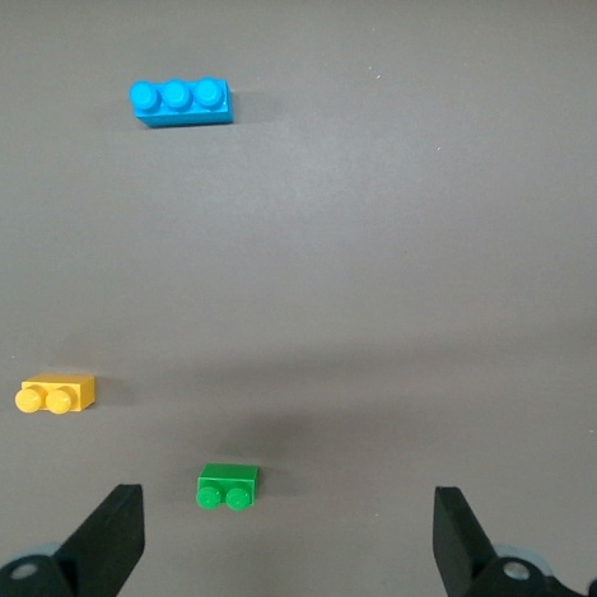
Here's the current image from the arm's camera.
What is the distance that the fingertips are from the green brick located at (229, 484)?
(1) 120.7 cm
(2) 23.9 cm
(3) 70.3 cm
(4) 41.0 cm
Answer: 4
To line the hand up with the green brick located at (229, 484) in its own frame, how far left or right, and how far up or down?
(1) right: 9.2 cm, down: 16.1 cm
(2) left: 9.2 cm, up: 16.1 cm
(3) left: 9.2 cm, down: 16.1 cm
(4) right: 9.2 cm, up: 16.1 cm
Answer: 3
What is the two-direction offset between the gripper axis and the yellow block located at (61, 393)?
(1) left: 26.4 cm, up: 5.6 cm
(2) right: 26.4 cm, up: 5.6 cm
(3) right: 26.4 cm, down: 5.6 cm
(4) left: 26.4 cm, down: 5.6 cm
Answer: 4
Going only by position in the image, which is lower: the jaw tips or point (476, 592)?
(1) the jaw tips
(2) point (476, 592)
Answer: 2
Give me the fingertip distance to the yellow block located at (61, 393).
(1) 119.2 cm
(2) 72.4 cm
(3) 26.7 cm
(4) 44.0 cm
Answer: 4
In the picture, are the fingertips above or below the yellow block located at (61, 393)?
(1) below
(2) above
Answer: 1
